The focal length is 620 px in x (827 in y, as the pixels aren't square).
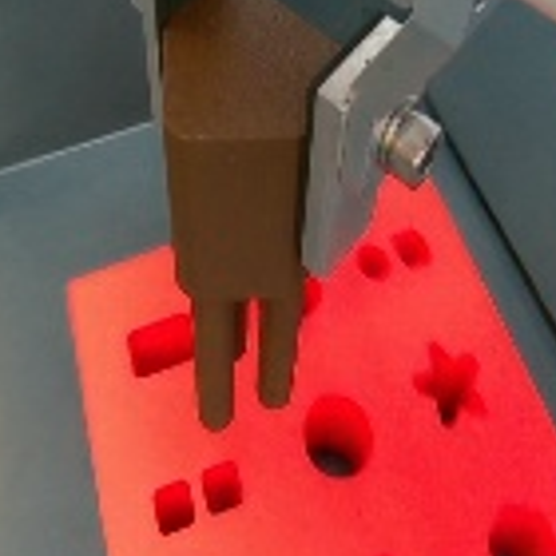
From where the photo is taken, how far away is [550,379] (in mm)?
400

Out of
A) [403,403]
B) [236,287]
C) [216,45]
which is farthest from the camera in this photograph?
[403,403]

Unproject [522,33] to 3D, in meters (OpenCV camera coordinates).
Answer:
(0.169, -0.127, 0.447)

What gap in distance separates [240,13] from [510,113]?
35.5cm

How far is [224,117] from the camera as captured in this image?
0.122 meters

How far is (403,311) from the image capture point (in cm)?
35.6

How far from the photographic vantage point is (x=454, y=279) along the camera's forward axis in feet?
1.207

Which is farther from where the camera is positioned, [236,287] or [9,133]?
[9,133]

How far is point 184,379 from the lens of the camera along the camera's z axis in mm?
331

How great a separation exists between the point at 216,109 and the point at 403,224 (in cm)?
27.4

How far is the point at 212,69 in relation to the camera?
0.129 m

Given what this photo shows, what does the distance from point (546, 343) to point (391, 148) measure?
333mm

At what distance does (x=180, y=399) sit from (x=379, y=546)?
11.4 cm

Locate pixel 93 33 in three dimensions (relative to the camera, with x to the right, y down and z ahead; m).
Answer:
(-0.132, -0.131, 0.434)

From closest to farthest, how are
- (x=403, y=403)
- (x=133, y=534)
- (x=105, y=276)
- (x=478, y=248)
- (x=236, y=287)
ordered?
(x=236, y=287)
(x=133, y=534)
(x=403, y=403)
(x=105, y=276)
(x=478, y=248)

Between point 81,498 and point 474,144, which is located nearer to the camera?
point 81,498

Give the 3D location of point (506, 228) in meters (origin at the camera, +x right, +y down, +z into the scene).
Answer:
(0.156, -0.025, 0.440)

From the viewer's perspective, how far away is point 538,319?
1.374ft

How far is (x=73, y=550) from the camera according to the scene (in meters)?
0.335

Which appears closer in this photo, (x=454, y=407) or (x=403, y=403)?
(x=403, y=403)

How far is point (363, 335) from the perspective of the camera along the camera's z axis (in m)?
0.348

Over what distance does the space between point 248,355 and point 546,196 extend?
0.222 metres

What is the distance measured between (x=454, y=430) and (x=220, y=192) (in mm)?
233
